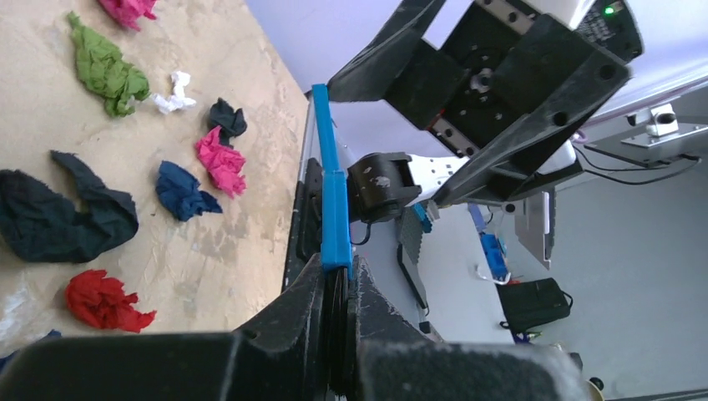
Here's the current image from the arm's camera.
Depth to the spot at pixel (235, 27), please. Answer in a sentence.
The spot at pixel (235, 27) sits about 20.2 in away.
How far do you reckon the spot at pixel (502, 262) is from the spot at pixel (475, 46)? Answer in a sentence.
My estimate is 106.5 in.
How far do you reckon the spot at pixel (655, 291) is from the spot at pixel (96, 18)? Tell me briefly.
Estimated: 115.1 in.
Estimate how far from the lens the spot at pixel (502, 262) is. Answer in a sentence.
It's 105.9 in away.
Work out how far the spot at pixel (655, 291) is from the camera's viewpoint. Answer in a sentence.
Its depth is about 87.6 in.
